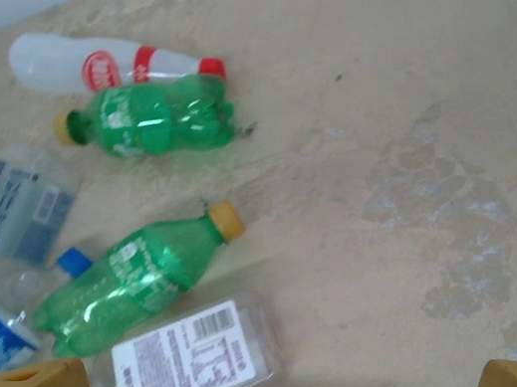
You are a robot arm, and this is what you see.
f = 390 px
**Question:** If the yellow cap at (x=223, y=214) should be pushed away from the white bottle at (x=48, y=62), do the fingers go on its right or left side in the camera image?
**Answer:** left

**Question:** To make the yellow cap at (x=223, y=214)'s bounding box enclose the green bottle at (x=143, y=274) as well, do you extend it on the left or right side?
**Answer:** left

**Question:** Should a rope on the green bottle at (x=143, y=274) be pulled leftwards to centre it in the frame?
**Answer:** no

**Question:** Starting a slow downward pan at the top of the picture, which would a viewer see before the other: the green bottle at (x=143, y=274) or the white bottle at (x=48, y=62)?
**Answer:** the white bottle

